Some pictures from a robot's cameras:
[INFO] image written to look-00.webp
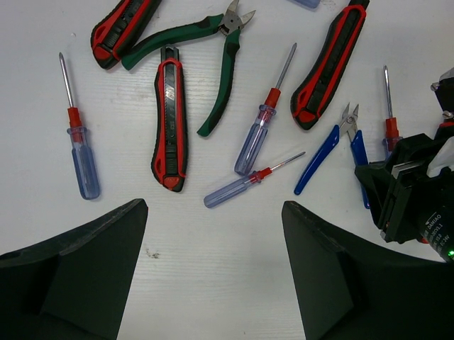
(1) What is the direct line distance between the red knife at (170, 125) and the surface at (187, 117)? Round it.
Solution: 1 inch
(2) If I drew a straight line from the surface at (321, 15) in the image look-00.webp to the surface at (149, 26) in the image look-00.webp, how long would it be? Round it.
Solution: 8 inches
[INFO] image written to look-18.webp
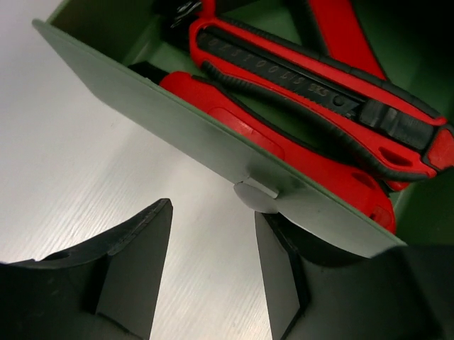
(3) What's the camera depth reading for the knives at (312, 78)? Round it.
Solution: 5 inches
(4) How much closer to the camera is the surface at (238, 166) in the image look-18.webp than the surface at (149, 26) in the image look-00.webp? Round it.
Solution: 8 inches
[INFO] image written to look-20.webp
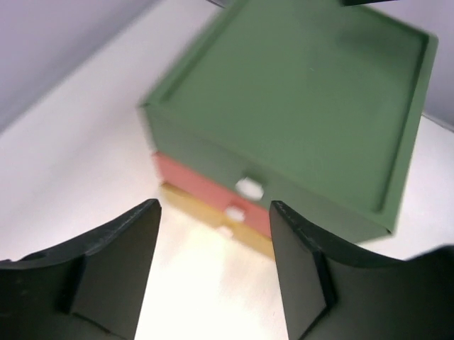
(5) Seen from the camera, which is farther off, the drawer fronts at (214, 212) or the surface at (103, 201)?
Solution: The surface at (103, 201)
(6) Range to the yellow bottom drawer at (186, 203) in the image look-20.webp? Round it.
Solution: 14 inches
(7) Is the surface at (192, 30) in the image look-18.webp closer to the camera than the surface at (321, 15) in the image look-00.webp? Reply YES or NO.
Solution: YES
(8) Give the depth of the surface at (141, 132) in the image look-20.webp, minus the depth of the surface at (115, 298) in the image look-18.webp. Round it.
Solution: 14 inches
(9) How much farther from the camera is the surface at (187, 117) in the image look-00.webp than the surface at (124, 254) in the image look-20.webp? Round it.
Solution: 9 inches
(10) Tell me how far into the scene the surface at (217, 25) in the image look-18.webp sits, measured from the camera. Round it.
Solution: 5 inches
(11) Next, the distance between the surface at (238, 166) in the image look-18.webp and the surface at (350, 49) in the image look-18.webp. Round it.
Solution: 4 inches
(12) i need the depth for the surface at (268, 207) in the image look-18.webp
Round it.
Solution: 5 inches
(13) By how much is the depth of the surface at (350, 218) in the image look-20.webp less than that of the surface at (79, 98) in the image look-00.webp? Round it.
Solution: 5 inches
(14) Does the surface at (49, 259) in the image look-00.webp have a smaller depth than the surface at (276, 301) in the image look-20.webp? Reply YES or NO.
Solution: YES
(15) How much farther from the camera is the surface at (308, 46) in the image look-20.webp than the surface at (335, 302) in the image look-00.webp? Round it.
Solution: 6 inches
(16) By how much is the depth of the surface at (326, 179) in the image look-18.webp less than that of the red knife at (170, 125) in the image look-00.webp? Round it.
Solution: 7 inches
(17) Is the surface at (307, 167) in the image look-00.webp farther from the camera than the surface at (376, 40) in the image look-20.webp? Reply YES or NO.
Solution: YES
